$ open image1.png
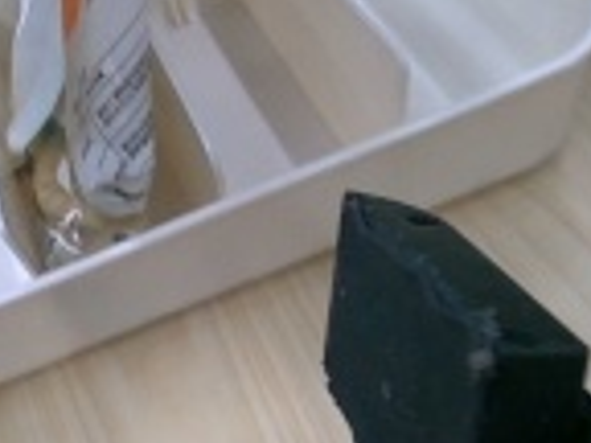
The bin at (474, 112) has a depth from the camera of 9.4 in.
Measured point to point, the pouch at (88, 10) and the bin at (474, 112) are 3.9 in apart.
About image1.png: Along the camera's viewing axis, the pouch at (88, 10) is 8.1 in out.
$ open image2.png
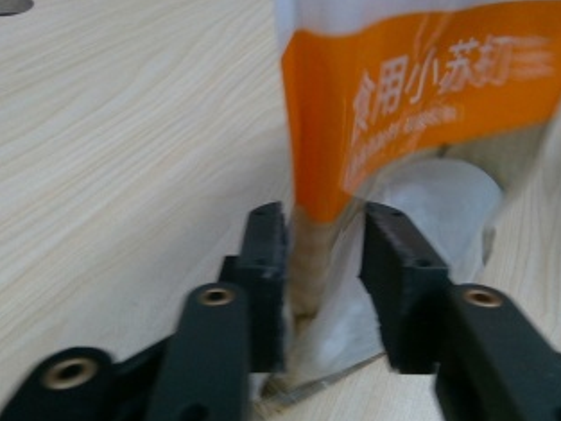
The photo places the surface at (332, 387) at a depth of 6.2 in.
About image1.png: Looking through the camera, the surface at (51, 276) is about 8.6 in away.
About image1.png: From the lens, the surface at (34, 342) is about 9.5 in away.
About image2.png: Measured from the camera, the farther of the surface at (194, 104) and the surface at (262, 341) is the surface at (194, 104).
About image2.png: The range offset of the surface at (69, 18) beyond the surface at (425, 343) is 9.6 in.
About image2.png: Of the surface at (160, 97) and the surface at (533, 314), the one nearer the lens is the surface at (533, 314).
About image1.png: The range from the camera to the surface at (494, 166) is 10.6 in.
